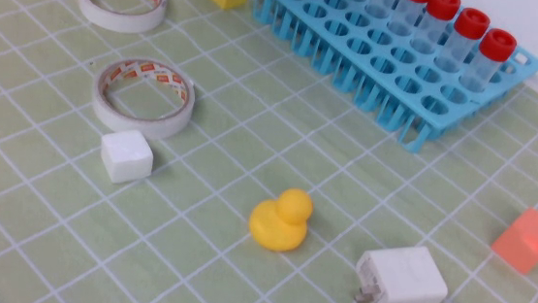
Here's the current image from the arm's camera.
- Would a gripper starting at the left edge of the image have more or less risk of hitting the tape roll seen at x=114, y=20 than one at the right edge? Answer in JSON.
- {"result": "more"}
- With scissors working up from the picture's bottom, which of the white charger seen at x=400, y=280 or the test tube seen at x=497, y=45 do they reach first? Answer in JSON.
- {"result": "the white charger"}
- Does nudging the white charger toward the right edge of the picture mean closing in on the test tube sideways? Answer in JSON.
- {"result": "yes"}
- Which is nearer to bumping into the bottom border of the picture: the white charger or the yellow duck? Answer in JSON.
- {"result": "the white charger"}
